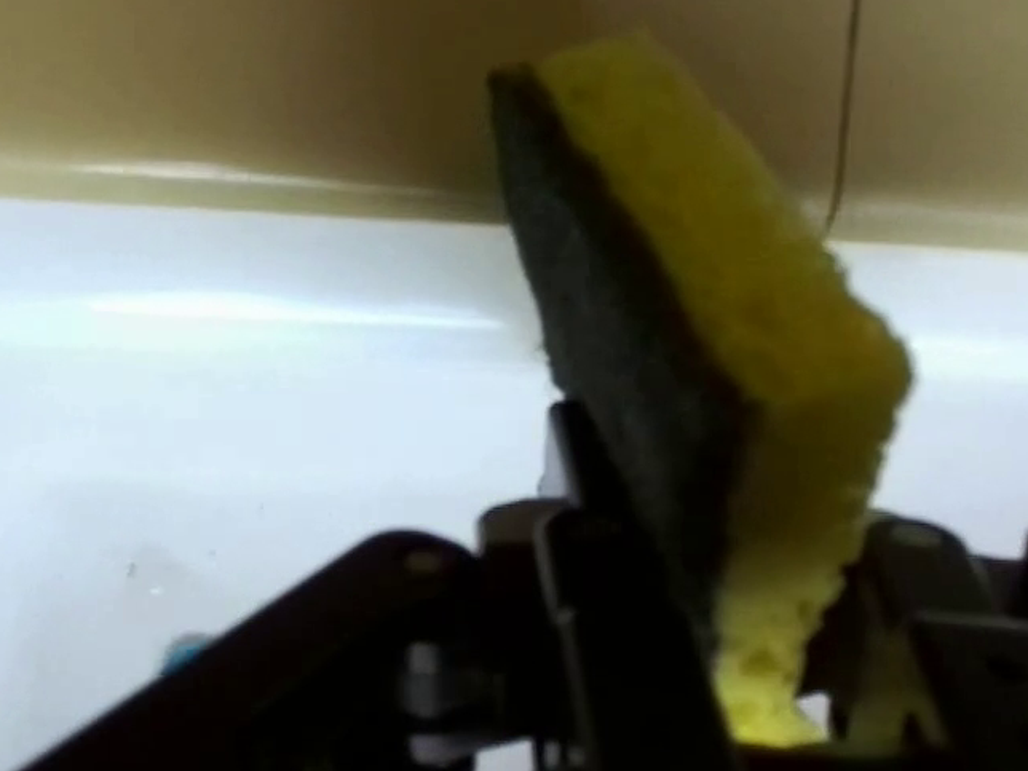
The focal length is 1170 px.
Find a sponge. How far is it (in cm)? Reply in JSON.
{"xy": [727, 361], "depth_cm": 9.6}
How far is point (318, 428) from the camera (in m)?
0.348
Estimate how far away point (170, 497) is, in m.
0.354
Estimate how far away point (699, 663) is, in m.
0.098
